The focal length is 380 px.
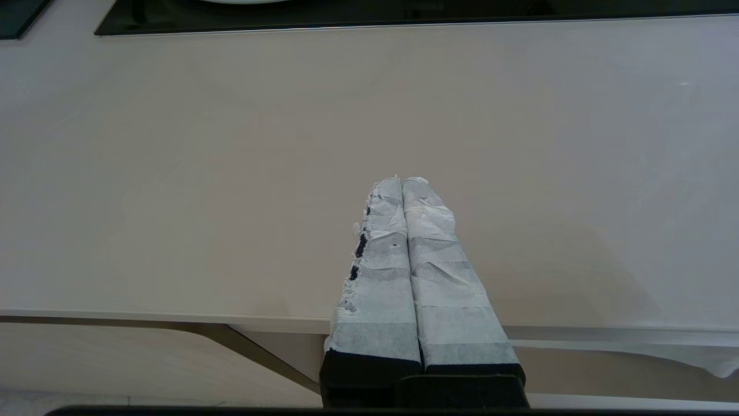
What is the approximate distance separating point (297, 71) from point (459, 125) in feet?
0.493

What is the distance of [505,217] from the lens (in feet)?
0.805

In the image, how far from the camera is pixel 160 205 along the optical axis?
264 mm

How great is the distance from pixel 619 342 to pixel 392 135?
0.645 feet

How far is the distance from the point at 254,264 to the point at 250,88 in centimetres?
16.8

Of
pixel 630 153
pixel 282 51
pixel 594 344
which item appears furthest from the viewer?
pixel 282 51

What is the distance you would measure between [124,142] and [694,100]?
44.9 cm

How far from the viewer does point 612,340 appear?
0.206m

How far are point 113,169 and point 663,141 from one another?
410mm

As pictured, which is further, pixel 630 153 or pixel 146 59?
pixel 146 59

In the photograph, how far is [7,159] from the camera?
0.295 metres

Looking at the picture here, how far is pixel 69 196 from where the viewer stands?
0.273 m

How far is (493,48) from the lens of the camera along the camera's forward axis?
332mm

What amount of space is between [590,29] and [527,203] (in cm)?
20.6

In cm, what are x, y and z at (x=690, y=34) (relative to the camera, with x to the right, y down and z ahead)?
(28.1, -15.7, 32.7)

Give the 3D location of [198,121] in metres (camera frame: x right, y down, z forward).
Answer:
(-0.141, -0.076, 0.306)

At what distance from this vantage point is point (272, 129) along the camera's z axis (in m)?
0.297

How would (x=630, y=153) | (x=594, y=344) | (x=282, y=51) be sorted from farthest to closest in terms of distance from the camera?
(x=282, y=51)
(x=630, y=153)
(x=594, y=344)

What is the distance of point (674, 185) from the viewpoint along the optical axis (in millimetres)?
250

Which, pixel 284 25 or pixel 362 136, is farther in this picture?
pixel 284 25

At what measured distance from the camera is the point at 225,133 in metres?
0.298

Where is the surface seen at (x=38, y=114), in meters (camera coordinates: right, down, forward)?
(-0.286, -0.086, 0.320)
